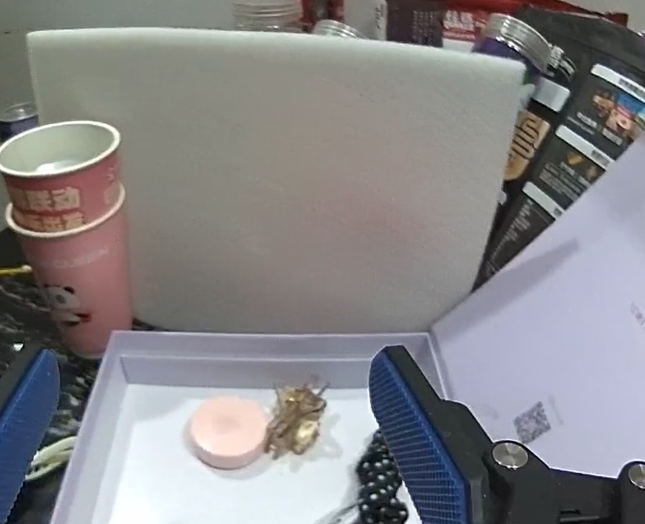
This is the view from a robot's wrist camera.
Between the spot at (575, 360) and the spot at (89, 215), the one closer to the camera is the spot at (575, 360).
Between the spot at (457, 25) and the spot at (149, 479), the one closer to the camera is the spot at (149, 479).
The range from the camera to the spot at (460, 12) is 42 centimetres.
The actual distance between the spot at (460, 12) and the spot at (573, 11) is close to 11 centimetres.
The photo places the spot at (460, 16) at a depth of 42 centimetres.
